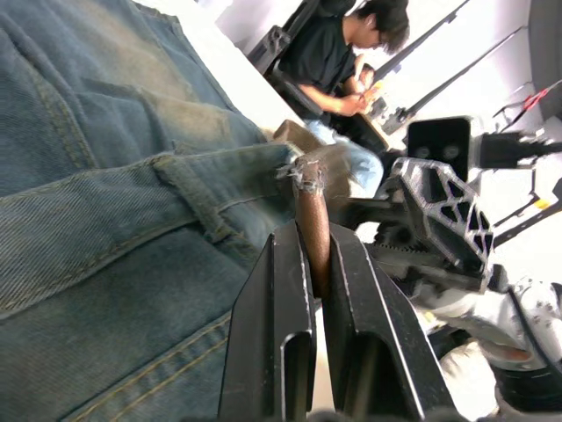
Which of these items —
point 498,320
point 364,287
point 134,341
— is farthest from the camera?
point 498,320

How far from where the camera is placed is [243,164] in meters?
0.267

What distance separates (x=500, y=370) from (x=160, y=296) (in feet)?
0.861

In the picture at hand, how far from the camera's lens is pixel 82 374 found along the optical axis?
0.119m

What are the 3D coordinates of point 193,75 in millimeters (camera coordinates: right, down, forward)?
(-95, -148, 377)

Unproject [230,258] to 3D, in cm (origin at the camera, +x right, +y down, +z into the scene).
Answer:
(-2.9, 2.8, 20.2)

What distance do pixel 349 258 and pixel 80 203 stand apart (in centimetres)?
14.0

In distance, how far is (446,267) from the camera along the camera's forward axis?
6.12 inches

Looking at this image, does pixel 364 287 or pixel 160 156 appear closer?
pixel 364 287

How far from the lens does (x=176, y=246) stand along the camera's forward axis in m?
0.185

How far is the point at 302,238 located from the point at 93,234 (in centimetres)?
11.8

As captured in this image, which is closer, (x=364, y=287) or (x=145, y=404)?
(x=364, y=287)

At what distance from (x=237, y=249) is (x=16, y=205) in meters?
0.111

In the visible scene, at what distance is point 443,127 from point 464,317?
0.123 meters

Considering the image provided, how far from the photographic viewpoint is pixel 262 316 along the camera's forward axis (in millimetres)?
64

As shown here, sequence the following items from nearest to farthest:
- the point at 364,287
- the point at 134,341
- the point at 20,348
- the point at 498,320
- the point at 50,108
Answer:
the point at 364,287, the point at 20,348, the point at 134,341, the point at 50,108, the point at 498,320

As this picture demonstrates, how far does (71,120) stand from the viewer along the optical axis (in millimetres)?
185

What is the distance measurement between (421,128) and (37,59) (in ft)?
0.751

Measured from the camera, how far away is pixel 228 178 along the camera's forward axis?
24.8cm

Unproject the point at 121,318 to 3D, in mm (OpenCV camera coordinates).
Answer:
(-65, 44, 140)

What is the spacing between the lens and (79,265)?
0.142 metres

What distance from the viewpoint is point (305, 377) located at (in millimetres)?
63
